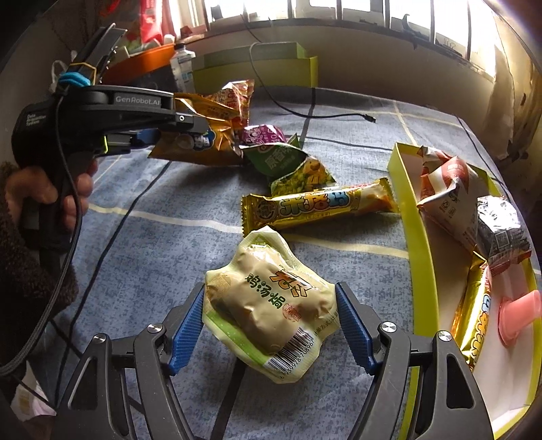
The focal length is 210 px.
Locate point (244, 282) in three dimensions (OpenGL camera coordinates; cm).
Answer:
(-1.3, -2.6, -10.0)

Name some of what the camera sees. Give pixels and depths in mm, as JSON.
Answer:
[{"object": "snack packets", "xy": [298, 169], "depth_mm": 170}]

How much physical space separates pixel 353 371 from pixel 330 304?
0.160ft

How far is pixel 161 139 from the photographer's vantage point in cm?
18.5

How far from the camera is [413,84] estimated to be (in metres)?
0.373

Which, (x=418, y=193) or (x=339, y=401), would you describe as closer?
(x=339, y=401)

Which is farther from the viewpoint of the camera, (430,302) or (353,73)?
(353,73)

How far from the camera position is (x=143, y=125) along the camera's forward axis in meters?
0.128

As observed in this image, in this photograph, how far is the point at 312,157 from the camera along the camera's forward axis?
0.563 ft

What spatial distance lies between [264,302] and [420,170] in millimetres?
221

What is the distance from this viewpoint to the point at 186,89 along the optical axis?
1.322ft

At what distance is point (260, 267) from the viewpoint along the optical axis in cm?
10.4

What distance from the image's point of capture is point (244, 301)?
95mm

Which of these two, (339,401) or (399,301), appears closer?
(339,401)

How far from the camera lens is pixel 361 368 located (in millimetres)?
96

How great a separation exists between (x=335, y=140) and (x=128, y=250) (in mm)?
266

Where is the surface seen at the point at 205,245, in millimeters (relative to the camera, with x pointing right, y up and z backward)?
(-51, -12, -158)

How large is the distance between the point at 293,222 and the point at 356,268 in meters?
0.057
